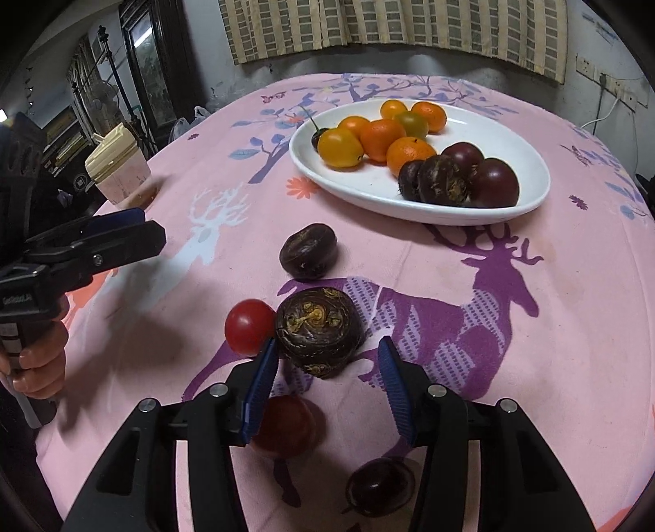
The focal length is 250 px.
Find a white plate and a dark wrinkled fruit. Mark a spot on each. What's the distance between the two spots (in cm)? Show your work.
White plate: at (469, 128), depth ~ 23.5 cm
Dark wrinkled fruit: at (319, 329), depth ~ 11.1 cm
Gap across the image ~ 27.4 cm
Depth gap = 23.5 - 11.1 = 12.4 cm
Total distance = sqrt(gap across the image**2 + depth gap**2) = sqrt(27.4**2 + 12.4**2) = 30.1 cm
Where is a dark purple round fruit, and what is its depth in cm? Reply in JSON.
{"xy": [465, 154], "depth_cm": 15.5}
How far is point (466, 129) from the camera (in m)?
0.237
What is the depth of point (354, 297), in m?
0.145
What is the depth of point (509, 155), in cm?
19.5
